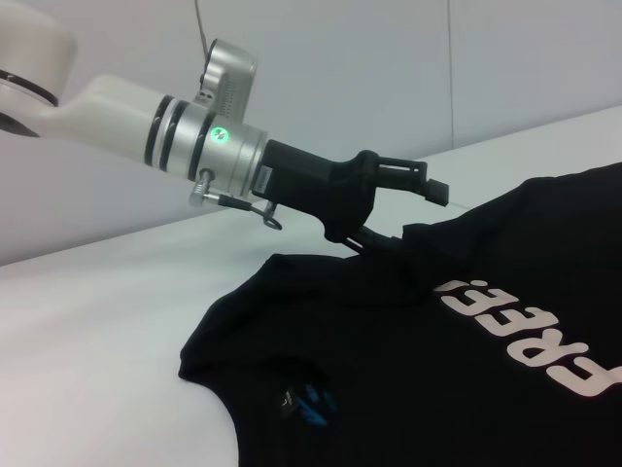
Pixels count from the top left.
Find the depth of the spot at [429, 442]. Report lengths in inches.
12.4 inches

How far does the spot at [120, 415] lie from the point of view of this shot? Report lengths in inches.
14.9 inches

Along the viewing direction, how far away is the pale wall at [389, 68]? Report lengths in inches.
34.4 inches

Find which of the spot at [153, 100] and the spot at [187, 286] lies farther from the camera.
The spot at [187, 286]

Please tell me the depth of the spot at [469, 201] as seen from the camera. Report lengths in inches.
27.6 inches

